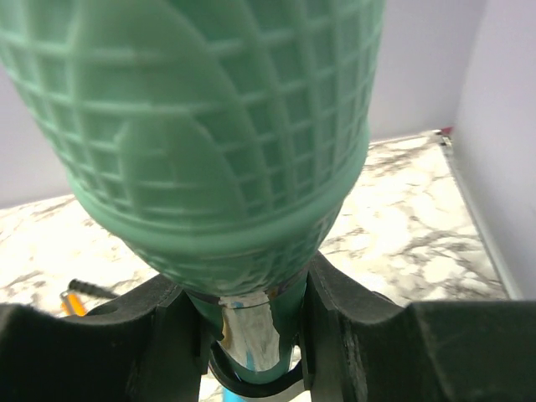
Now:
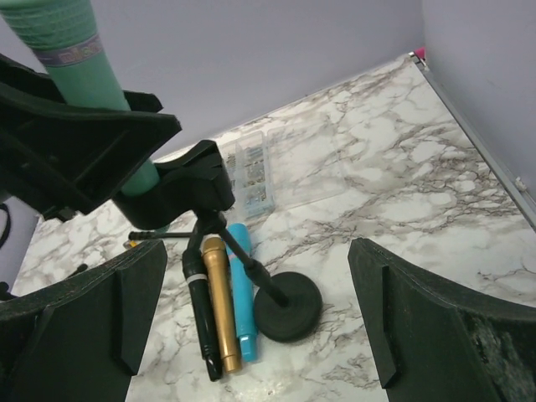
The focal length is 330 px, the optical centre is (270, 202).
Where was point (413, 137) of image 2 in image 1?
[428, 246]
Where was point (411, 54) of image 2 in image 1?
[437, 131]
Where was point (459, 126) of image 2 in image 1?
[483, 247]
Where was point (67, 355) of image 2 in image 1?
on the gripper
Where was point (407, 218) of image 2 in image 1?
hidden
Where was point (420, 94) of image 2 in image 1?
[443, 189]
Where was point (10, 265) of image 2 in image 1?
out of view
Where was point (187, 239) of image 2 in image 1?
hidden
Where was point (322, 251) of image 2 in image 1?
hidden
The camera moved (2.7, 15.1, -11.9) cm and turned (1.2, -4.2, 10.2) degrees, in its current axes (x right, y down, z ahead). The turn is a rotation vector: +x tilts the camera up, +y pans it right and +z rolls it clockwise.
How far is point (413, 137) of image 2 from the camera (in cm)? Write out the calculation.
Same point in image 1: (428, 246)
Lens distortion: small
With the camera's turn undone = (428, 246) rotated by (-1.2, 4.2, -10.2) degrees = (465, 223)
Disparity in y = 223 - 137 = 86 px
Pixels from centre = 223 - 202 = 21 px
Depth = (focal length * move down - pixels from centre * move ahead) / disparity = (330 * 15.1 - 21 * (-11.9)) / 86 = (4983 - (-249.9)) / 86 = 5232.9 / 86 = 60.8 cm
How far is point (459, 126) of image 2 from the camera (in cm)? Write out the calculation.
Same point in image 1: (483, 247)
Lens distortion: small
With the camera's turn undone = (483, 247) rotated by (-1.2, 4.2, -10.2) degrees = (525, 214)
Disparity in y = 214 - 126 = 88 px
Pixels from centre = 214 - 202 = 12 px
Depth = (focal length * move down - pixels from centre * move ahead) / disparity = (330 * 15.1 - 12 * (-11.9)) / 88 = (4983 - (-142.8)) / 88 = 5125.8 / 88 = 58.2 cm
